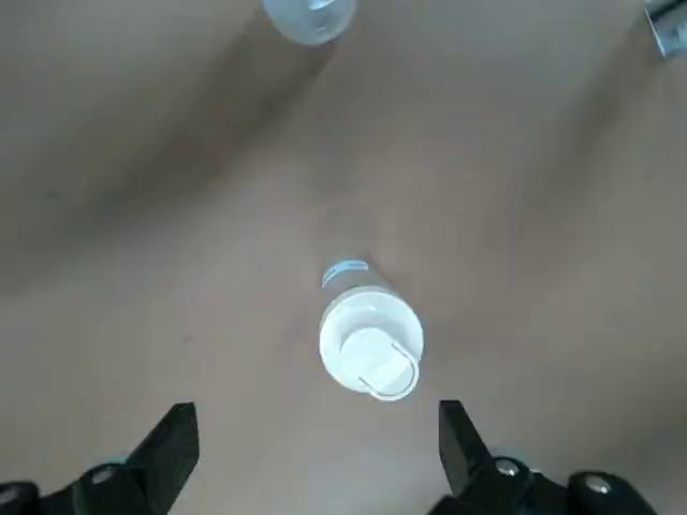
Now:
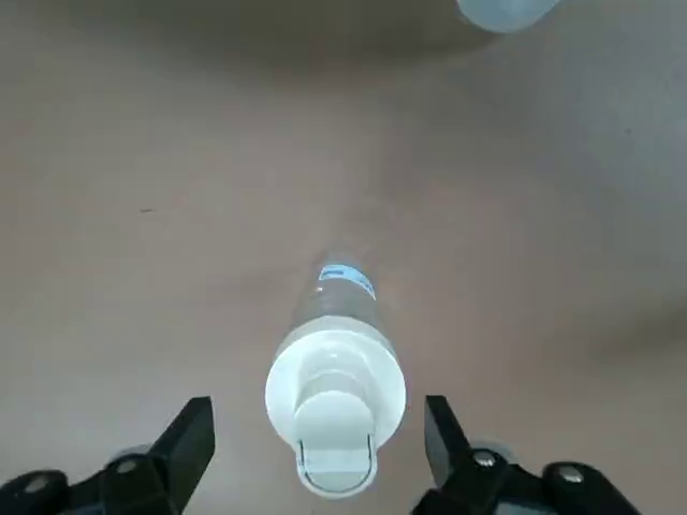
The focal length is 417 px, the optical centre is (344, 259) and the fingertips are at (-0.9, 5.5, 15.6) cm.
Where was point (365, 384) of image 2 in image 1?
[381, 321]
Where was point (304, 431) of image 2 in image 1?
[358, 368]
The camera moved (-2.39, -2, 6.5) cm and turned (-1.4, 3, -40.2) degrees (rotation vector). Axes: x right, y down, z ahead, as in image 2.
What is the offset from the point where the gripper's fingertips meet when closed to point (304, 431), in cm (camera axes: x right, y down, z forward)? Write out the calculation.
In image 1: (358, 368)
Lens distortion: small
Without the rotation = (358, 368) rotated by (1.4, -3, 40.2) degrees = (268, 334)
Shift in y = 334 - 431 = -97 px
Pixels from centre = 334 - 259 = 75 px
Depth = (focal length · move down - pixels from centre · move ahead) / shift = (417 · (-2) - 75 · 6.5) / (-97) = (-834 - 487.5) / (-97) = -1321.5 / (-97) = 13.6 cm
Right of the camera = (x - centre x) · depth / focal length = (304 - 344) · 13.6 / 417 = -1.3 cm
Down from the camera = (y - centre y) · depth / focal length = (431 - 259) · 13.6 / 417 = 5.6 cm
Offset = (right, down, depth) - fingertips = (-1.3, 5.6, 13.6) - (-0.9, 5.5, 15.6) = (-0.4, 0.1, -2.0) cm
Between the fingers? yes
